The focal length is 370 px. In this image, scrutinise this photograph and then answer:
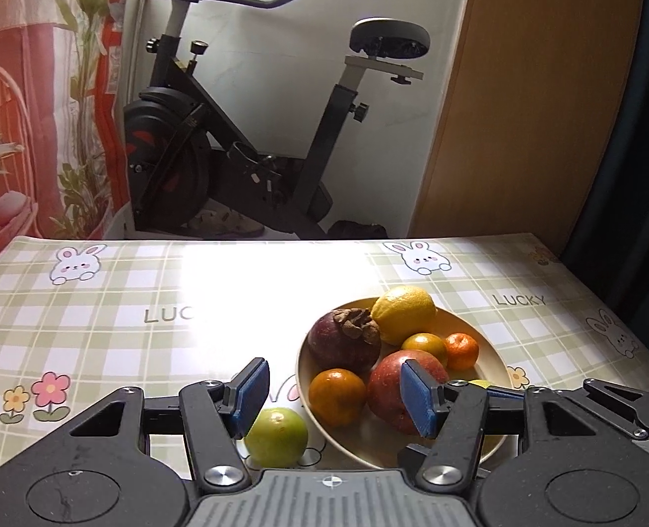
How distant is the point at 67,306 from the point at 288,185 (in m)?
0.815

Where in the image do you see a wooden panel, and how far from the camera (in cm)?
(529,93), 51.0 cm

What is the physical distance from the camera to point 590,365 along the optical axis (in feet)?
1.165

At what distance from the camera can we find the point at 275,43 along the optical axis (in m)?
1.122

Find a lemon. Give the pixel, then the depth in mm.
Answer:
[402, 306], 326 mm

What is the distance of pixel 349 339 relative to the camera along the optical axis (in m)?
0.286

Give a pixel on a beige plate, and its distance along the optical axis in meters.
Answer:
(486, 352), 0.332 meters

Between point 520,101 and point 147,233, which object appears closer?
point 520,101

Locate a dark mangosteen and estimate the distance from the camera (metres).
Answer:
(343, 341), 0.286 metres

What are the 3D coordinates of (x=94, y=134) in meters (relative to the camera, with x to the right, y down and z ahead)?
(-0.636, -0.363, 0.842)

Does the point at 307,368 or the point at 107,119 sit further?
the point at 107,119

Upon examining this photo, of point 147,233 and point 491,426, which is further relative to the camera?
point 147,233

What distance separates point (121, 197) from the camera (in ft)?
3.419

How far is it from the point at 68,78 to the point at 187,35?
2.263 ft

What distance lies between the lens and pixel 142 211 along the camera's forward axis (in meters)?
1.198

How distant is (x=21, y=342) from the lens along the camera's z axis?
278mm

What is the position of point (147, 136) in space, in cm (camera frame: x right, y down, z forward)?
(-58.3, -42.3, 107.5)

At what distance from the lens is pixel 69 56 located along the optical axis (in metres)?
0.574

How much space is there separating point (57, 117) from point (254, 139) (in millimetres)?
795

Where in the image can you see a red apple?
(392,390)

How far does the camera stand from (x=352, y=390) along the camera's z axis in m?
0.259

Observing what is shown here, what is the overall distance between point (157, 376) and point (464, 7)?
0.669 m

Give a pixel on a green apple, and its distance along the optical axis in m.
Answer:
(276,435), 0.221 m
